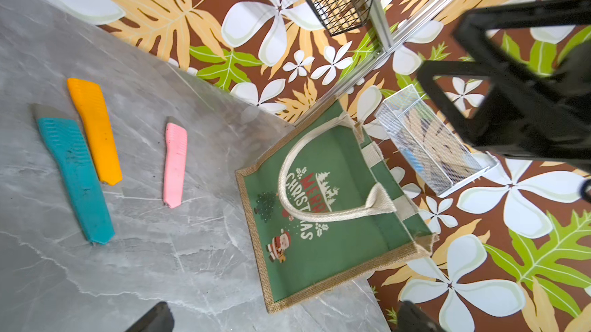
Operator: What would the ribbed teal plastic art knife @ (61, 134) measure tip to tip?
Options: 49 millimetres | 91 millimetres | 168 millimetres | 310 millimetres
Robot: 168 millimetres
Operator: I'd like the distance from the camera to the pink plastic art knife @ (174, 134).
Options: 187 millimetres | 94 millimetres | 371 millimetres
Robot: 371 millimetres
